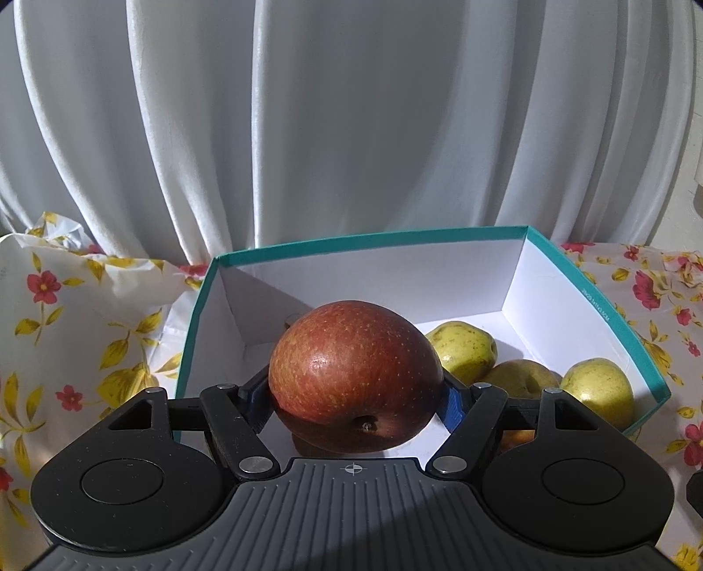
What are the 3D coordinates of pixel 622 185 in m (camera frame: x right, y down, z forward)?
(0.493, -0.190, 0.424)

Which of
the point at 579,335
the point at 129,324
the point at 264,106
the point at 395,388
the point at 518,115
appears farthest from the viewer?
the point at 518,115

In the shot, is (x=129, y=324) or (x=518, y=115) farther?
(x=518, y=115)

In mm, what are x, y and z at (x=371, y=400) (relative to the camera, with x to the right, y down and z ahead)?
(6, 34, 96)

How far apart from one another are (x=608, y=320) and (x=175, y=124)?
42.2 centimetres

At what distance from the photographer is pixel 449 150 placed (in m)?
0.373

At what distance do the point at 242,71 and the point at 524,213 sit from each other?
0.417 metres

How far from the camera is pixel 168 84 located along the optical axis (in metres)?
0.237

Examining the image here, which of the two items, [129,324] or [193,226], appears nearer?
[129,324]

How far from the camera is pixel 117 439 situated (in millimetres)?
59

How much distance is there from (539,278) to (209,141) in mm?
362

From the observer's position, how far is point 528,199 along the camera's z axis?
0.415 m

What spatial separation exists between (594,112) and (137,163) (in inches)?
24.13

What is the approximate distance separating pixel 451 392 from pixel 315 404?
0.046 meters

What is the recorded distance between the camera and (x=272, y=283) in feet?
0.887

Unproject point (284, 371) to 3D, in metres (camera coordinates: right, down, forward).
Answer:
(-0.022, 0.026, 0.103)

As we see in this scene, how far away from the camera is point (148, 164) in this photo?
332 millimetres

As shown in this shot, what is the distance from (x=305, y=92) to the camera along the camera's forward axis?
286 mm

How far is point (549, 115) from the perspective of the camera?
327 mm

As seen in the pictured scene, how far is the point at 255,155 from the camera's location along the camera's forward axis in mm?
311

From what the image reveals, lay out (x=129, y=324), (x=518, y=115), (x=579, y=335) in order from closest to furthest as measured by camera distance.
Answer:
1. (x=579, y=335)
2. (x=129, y=324)
3. (x=518, y=115)

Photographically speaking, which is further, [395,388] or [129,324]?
[129,324]

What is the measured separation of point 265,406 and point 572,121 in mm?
476
